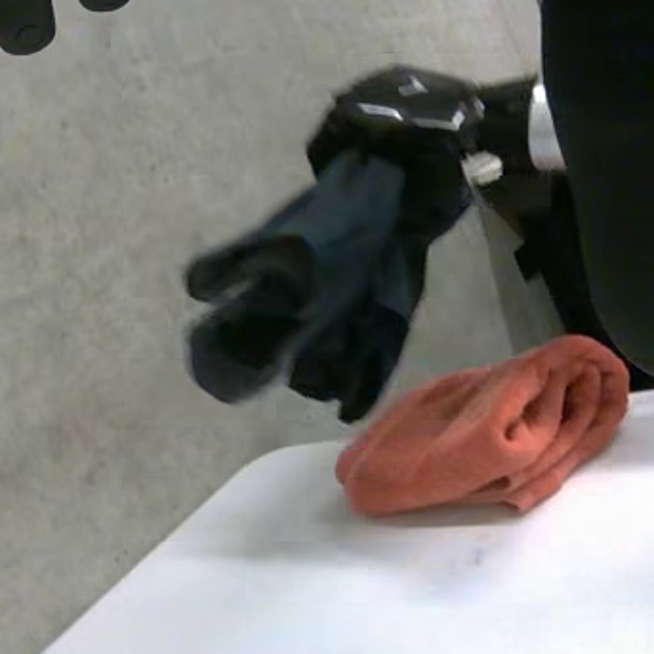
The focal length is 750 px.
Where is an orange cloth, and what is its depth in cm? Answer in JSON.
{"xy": [485, 428], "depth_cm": 53.3}
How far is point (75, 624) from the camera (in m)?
0.70
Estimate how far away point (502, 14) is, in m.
2.17
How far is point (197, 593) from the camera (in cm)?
65.2
